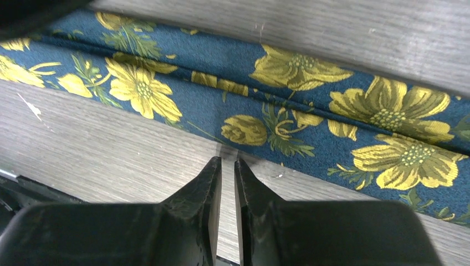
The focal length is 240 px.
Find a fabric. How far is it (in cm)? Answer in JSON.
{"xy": [369, 131], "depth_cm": 10.0}
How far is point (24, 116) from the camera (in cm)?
19.3
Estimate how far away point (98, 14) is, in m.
0.12
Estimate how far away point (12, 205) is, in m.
0.26
